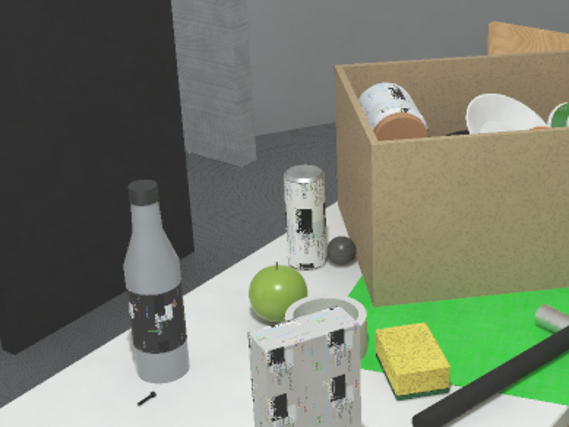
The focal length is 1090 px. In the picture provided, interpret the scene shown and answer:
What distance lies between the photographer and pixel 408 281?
1350 millimetres

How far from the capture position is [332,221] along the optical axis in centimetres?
158.6

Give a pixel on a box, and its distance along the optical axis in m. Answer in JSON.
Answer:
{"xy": [306, 401], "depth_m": 1.012}

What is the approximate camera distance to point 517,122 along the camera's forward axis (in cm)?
151.5

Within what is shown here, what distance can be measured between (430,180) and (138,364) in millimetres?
401

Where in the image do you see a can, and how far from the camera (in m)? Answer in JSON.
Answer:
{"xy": [304, 217], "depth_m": 1.419}

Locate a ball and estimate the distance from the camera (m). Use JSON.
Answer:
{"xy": [341, 250], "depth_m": 1.440}

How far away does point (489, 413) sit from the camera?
115.2 cm

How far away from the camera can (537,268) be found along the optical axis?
1.361 m

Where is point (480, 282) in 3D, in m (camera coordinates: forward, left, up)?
(1.362, -0.248, -0.088)

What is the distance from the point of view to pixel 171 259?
119.0 cm

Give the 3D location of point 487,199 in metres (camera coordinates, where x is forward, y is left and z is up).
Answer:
(1.311, -0.247, 0.017)

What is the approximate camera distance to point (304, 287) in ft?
4.350

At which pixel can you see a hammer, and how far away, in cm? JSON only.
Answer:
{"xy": [519, 367], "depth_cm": 118.6}

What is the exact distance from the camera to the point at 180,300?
3.986 feet

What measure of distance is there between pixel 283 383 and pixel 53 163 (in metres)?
1.752
